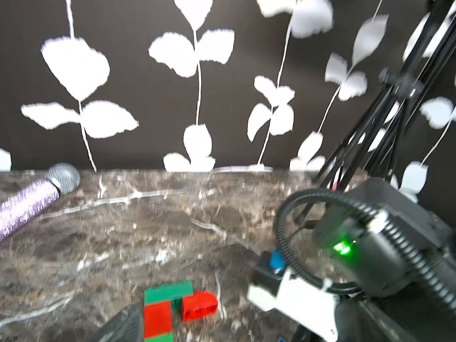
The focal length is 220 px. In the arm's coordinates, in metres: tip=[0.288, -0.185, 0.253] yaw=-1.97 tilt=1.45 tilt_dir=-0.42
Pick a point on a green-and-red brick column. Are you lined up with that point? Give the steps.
Green-and-red brick column: at (158, 332)
Spot straight below the gripper: below the image
Gap right in the image: about -0.061 m
Gap up in the image: about 0.076 m
Image right, in the arm's axes = (cos(yaw), sin(yaw)) = (cos(-1.97), sin(-1.97)) = (-0.389, -0.921)
Image up, in the arm's axes = (-sin(yaw), cos(yaw)) = (0.921, -0.389)
Move = gap right * image right + gap up * image up = -0.061 * (-0.389, -0.921) + 0.076 * (0.921, -0.389) = (0.094, 0.027) m
Target = tip + move = (0.288, -0.185) + (0.094, 0.027) = (0.382, -0.158) m
Distance to move = sqrt(0.094^2 + 0.027^2) = 0.098 m
Lined up (within 0.02 m)? 0.098 >= 0.02, so no
